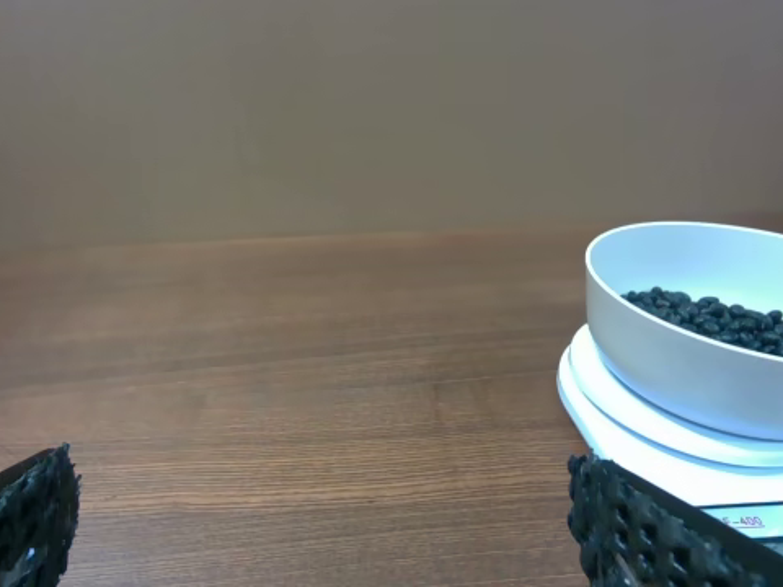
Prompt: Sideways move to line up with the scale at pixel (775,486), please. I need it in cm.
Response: The arm's lateral step to align the jaws with the scale is 22.2 cm to the right.

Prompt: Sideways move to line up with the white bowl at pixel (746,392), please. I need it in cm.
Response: The arm's lateral step to align the jaws with the white bowl is 18.9 cm to the right.

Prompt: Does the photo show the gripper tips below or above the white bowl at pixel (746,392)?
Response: In the photo, the gripper tips are below the white bowl at pixel (746,392).

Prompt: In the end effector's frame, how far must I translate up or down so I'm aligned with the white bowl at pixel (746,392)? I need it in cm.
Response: The gripper's vertical error to the white bowl at pixel (746,392), expressed in its own frame, is 7.4 cm down.

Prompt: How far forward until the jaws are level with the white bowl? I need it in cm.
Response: Only counting the approach direction, the white bowl is forward of the fingertip plane by 12.7 cm.

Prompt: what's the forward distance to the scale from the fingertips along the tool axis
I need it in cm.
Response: The gripper's remaining advance to be level with the scale is 12.4 cm.

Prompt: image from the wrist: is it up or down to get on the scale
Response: To aim directly at the scale, the end effector must shift, in its own camera frame, down.

